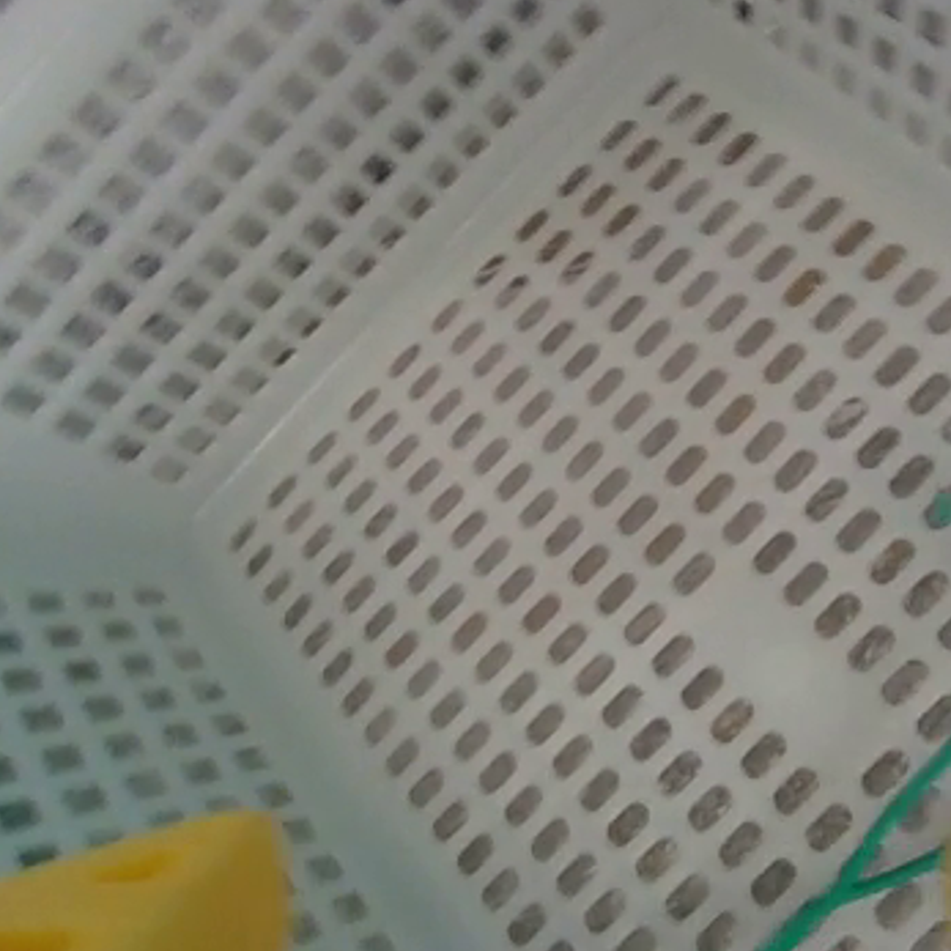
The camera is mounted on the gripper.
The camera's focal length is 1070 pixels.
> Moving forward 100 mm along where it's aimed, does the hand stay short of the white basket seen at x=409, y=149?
Yes
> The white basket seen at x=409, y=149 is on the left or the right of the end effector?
Left
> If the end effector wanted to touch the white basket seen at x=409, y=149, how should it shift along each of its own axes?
Left 48 mm / up 27 mm / forward 197 mm
